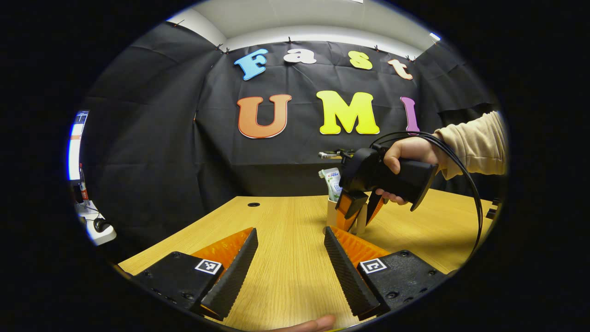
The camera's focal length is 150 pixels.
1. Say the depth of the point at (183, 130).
578 mm
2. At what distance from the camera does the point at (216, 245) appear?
98 mm
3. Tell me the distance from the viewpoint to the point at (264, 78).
713 mm
